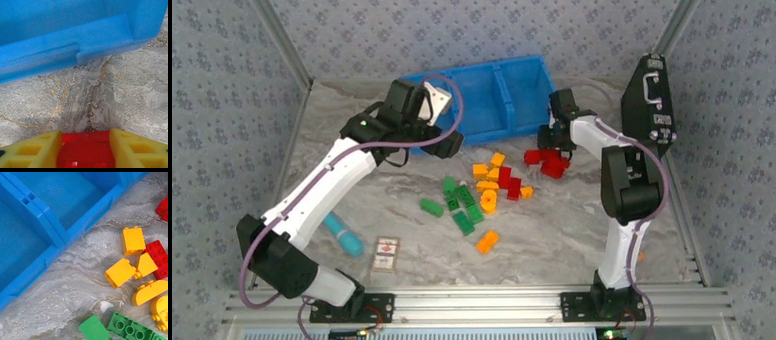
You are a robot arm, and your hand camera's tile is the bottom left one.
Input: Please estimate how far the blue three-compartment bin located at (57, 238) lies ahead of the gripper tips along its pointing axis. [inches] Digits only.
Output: 8.2
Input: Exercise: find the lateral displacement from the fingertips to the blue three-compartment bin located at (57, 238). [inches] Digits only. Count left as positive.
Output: 1.2
